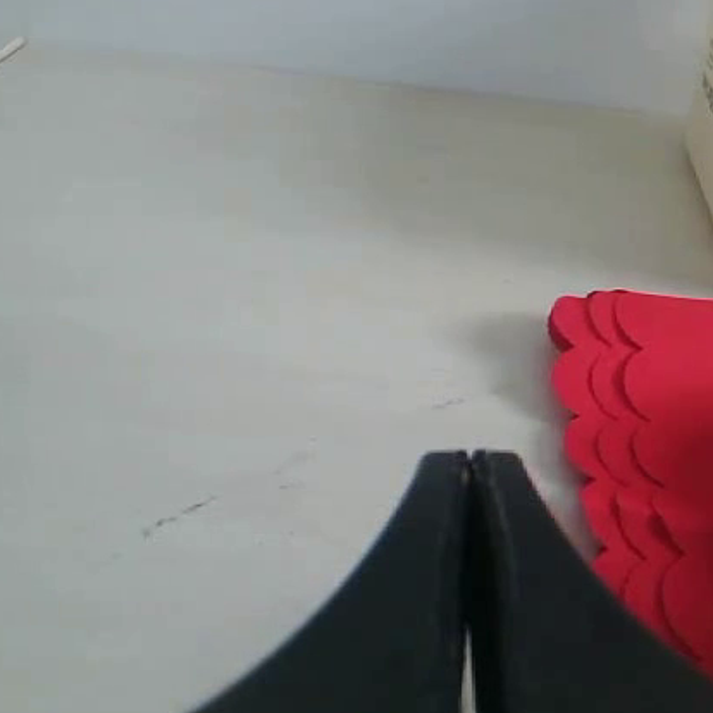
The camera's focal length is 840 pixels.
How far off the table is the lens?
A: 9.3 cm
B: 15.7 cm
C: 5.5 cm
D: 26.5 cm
D
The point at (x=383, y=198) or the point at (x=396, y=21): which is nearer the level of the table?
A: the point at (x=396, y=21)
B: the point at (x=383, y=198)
B
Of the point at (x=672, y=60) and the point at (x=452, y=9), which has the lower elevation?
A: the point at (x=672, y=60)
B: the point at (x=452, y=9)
A
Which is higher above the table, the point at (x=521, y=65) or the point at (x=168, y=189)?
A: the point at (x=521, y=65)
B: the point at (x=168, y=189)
A
